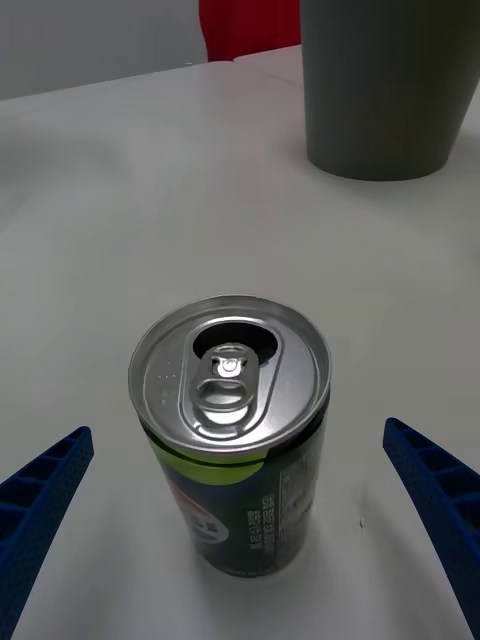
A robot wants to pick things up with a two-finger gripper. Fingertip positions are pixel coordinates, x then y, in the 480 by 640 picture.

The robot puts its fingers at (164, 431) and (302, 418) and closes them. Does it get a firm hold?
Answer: No

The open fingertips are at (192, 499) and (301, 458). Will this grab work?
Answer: No

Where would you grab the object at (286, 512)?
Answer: [[111, 437], [353, 412]]

